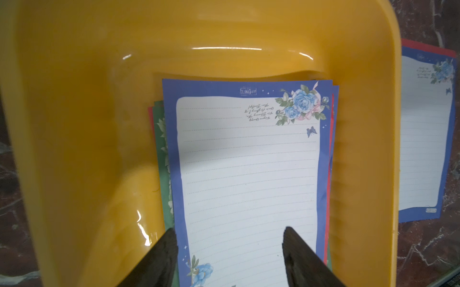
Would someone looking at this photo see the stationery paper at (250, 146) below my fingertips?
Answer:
No.
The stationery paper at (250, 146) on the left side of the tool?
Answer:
No.
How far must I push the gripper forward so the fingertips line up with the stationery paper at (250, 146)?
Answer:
8.3cm.
